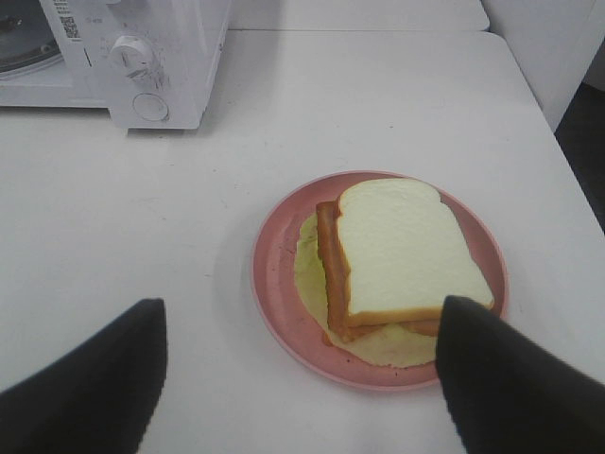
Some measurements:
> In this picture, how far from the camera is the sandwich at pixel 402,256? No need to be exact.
37 cm.
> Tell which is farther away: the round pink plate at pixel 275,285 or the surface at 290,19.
The more distant is the surface at 290,19.
